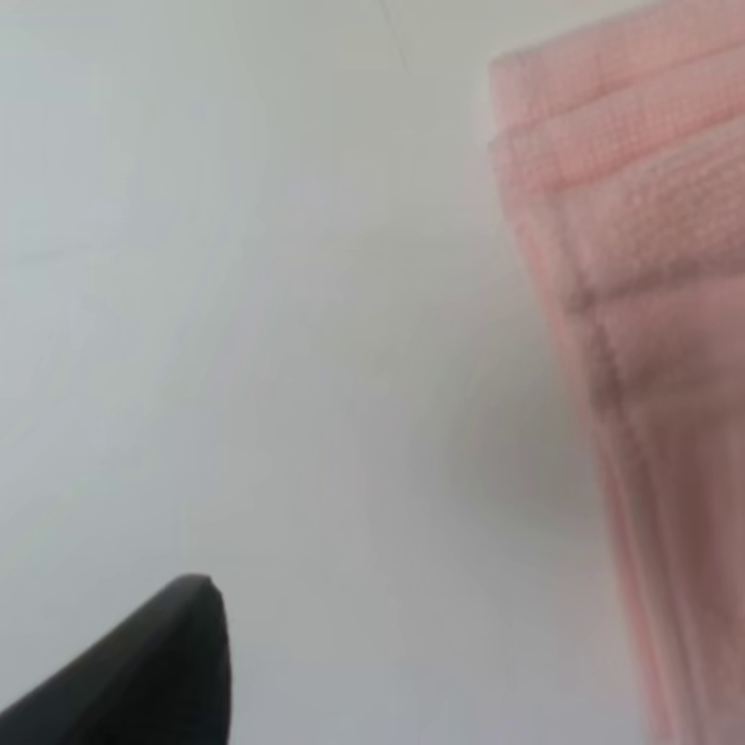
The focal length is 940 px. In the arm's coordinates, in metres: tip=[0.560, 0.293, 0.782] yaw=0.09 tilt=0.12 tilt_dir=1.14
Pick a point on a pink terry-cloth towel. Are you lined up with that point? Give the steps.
Pink terry-cloth towel: pixel (741, 182)
Going straight down, the gripper lands at: (498, 474)
Offset right in the picture ≈ 0.038 m
Offset up in the picture ≈ 0.051 m
Picture right, in the arm's axes = (cos(yaw), sin(yaw)) = (cos(0.09), sin(0.09)) = (0.996, 0.090)
Picture up, in the arm's axes = (-sin(yaw), cos(yaw)) = (-0.090, 0.996)
Move = offset right · picture right + offset up · picture up = 0.038 · (0.996, 0.090) + 0.051 · (-0.090, 0.996) = (0.033, 0.054) m
New position = tip + move = (0.560, 0.293) + (0.033, 0.054) = (0.593, 0.347) m
Length of the move = √(0.033² + 0.054²) = 0.063 m
Lined up (within 0.02 m)? 0.063 ≥ 0.02, so no
